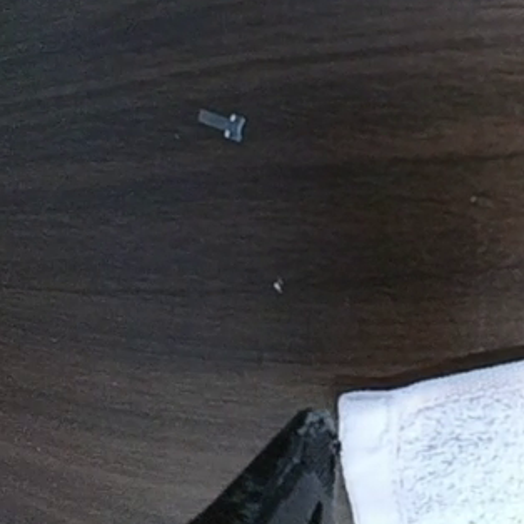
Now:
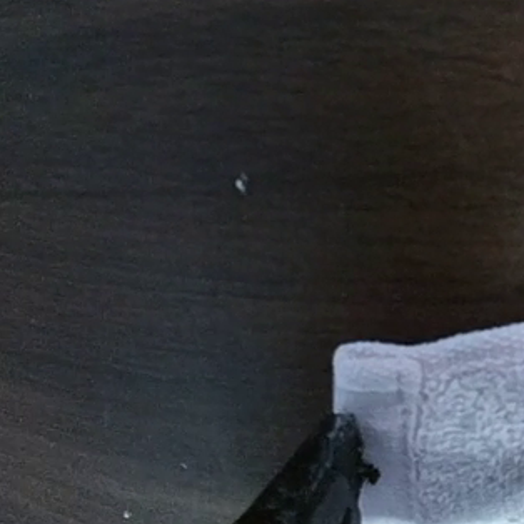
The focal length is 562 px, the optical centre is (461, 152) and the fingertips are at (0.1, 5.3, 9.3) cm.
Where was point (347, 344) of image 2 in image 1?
[347, 392]
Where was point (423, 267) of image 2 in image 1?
[402, 339]
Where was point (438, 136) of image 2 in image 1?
[409, 252]
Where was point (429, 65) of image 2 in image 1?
[402, 206]
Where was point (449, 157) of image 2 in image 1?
[417, 266]
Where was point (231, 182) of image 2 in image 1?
[271, 285]
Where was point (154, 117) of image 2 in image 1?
[215, 240]
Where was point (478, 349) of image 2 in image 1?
[441, 392]
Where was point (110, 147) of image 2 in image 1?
[181, 260]
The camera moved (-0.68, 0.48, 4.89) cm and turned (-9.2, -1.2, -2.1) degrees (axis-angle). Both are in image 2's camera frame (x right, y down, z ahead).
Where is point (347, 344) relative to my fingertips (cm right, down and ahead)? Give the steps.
Same point in image 1: (347, 392)
Lens distortion: too large to triangulate
Estimated depth ≈ 9.5 cm
Right of the camera ≈ -2.0 cm
Down from the camera ≈ 3.4 cm
Offset = (right, down, depth) − fingertips = (-2.0, 3.4, 9.5) − (0.1, 5.3, 9.3) = (-2.1, -1.9, 0.2) cm
Would closing now pinch that exact spot? maybe
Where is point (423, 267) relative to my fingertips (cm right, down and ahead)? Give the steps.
Same point in image 1: (402, 339)
Lens distortion: too large to triangulate
Estimated depth ≈ 9.5 cm
Right of the camera = (x − centre x) × depth ÷ focal length = (423 − 461) × 9.5 ÷ 562 = -0.6 cm
Down from the camera = (y − centre y) × depth ÷ focal length = (267 − 152) × 9.5 ÷ 562 = 1.9 cm
Offset = (right, down, depth) − fingertips = (-0.6, 1.9, 9.5) − (0.1, 5.3, 9.3) = (-0.7, -3.4, 0.2) cm
Would closing now pinch that exact spot? no
